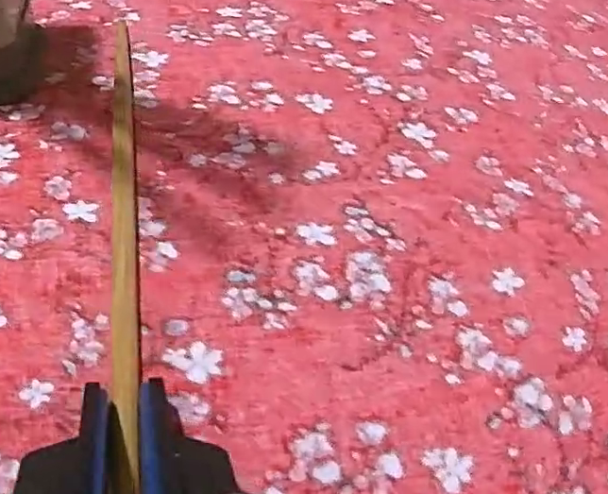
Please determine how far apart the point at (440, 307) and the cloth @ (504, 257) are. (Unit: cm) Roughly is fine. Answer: Straight line: 3 centimetres.
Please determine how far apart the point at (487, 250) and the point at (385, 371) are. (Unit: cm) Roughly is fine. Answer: Straight line: 5 centimetres.
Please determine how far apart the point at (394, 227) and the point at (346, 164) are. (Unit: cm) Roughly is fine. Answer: Straight line: 3 centimetres.
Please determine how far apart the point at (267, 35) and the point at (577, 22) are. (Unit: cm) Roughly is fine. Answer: Straight line: 19 centimetres.
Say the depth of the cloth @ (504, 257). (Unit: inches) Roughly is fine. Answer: Around 7 inches.
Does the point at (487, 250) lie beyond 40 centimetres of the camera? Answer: no
